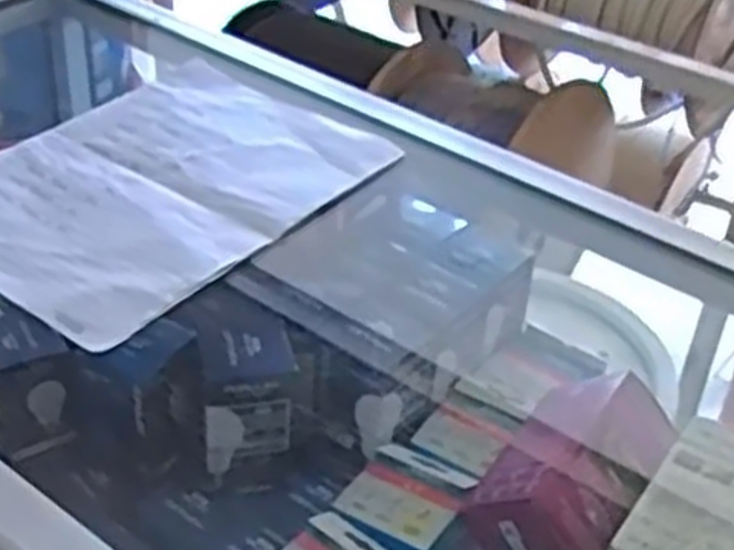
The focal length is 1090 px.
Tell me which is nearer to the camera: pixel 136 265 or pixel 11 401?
pixel 136 265

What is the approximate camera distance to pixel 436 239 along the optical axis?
2.386 feet

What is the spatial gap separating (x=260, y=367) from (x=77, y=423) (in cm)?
13.6

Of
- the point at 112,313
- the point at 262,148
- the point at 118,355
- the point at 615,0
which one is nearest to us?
the point at 112,313

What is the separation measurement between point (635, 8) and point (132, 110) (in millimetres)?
950

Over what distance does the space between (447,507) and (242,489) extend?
0.12m

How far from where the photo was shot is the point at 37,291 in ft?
1.78

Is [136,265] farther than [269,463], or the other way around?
[269,463]

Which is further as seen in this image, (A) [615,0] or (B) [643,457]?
(A) [615,0]

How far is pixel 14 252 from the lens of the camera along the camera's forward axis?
1.889 ft

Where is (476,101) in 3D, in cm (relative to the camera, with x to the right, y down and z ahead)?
(14.5, -23.1, 147.1)

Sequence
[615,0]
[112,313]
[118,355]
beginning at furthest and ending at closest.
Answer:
[615,0] > [118,355] > [112,313]

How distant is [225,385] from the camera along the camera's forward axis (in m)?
0.59

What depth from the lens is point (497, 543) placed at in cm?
58.0

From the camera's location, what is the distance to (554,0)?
1.50 metres

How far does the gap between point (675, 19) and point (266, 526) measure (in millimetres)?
1063

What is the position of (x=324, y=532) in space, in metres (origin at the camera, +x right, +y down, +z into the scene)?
(-0.023, 0.138, 0.580)

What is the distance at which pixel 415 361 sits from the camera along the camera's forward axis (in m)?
0.64

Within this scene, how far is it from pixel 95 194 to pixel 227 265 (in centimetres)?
10.7

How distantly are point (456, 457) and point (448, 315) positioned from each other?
8.4 centimetres

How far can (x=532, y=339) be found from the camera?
2.393ft

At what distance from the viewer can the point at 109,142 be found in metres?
0.67

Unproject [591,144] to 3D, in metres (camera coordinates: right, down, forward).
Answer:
(0.294, -0.171, 1.453)
